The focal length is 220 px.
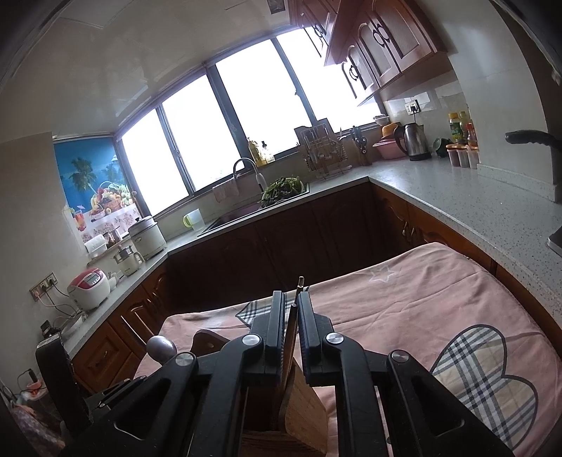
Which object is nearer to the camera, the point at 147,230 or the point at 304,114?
the point at 147,230

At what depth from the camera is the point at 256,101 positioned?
5.407 feet

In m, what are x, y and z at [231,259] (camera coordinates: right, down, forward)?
(-0.353, 0.121, 1.377)

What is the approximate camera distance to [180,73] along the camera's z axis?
56.52 inches

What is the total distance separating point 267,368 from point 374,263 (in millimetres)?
1346

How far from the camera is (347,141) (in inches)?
54.75

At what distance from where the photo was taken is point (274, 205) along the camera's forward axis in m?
1.303

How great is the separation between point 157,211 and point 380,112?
2482 mm

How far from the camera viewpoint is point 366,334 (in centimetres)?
31.0

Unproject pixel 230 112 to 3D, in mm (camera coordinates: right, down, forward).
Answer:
(-504, -1179, 1684)

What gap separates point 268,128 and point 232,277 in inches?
51.04

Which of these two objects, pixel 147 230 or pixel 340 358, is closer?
pixel 340 358

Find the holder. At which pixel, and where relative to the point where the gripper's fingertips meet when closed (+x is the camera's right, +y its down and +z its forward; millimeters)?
(302, 411), offset (14, 112, 16)

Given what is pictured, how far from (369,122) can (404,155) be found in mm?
572

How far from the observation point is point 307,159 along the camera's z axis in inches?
56.80

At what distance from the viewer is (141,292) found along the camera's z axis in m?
1.078

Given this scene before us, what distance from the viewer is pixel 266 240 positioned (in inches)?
51.40

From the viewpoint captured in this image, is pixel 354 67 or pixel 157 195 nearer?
pixel 354 67
